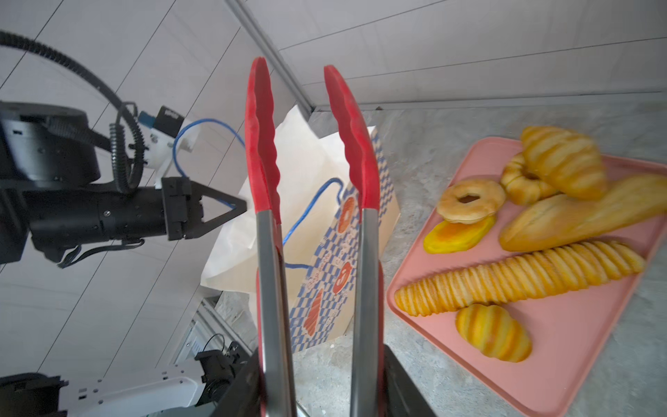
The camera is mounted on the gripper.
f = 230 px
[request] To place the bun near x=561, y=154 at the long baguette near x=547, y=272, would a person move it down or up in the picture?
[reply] down
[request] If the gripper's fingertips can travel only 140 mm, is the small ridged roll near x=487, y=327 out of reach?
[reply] yes
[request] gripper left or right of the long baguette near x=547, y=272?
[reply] left
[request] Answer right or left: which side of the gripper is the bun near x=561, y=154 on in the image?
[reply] right
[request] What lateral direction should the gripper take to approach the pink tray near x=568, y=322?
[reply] right
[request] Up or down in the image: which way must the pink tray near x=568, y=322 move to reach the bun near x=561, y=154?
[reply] up
